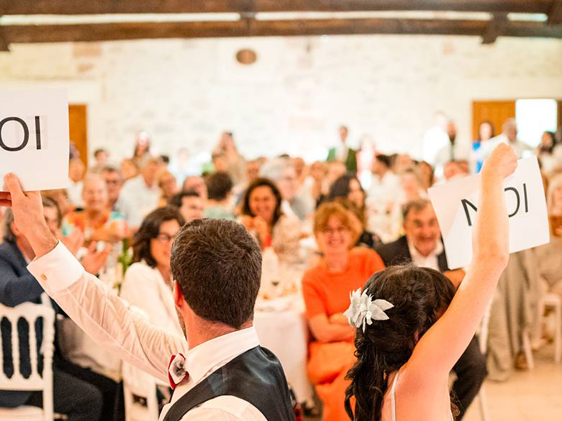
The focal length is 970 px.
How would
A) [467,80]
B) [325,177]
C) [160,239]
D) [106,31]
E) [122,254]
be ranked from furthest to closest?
[467,80] > [106,31] > [325,177] > [122,254] > [160,239]

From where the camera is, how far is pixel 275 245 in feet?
18.0

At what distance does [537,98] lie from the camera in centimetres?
1445

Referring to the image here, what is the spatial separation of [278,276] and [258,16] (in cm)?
947

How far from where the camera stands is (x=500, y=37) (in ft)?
42.9

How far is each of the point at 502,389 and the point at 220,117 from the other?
965 cm

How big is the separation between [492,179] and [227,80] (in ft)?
42.3

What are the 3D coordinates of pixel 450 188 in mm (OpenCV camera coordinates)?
(428, -55, 2431)

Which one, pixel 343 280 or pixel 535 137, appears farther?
pixel 535 137

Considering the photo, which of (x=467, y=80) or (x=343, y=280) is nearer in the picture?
(x=343, y=280)

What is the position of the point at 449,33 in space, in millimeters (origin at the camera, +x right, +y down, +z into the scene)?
(2066, -2170, 11863)

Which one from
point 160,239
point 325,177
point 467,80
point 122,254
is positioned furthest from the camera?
point 467,80

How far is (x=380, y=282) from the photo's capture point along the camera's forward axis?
193 cm

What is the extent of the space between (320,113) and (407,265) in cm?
1264

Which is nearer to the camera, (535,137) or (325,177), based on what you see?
(325,177)

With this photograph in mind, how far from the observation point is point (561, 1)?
9348 mm

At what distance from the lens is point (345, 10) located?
992 cm

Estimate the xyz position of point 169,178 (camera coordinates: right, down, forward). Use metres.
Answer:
(-0.85, -0.25, 7.47)

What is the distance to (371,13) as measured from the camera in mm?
13155

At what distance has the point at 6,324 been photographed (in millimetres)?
3780

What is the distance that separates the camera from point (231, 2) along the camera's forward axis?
1047 centimetres

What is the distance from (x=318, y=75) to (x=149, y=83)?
2.52m

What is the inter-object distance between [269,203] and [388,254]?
1.17m
